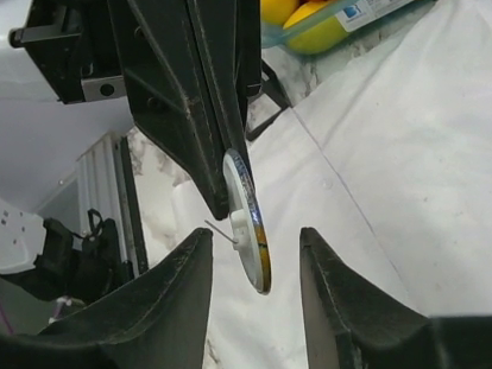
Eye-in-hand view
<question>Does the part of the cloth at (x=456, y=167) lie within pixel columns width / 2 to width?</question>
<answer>Yes</answer>
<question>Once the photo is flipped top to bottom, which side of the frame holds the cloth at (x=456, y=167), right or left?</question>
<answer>Right</answer>
